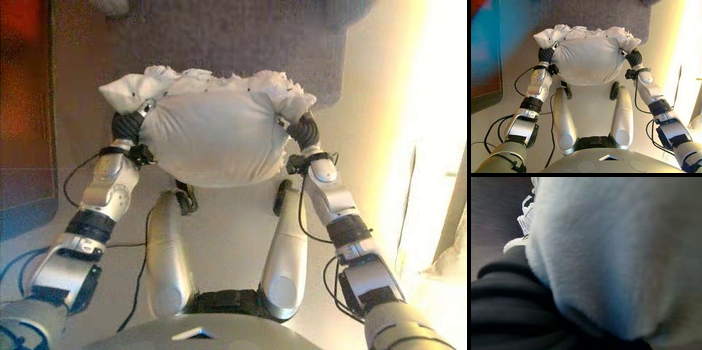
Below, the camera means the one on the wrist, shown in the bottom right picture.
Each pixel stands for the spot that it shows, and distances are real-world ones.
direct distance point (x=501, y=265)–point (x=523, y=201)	27.7 inches
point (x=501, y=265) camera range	2.1 inches
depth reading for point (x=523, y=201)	24.7 inches
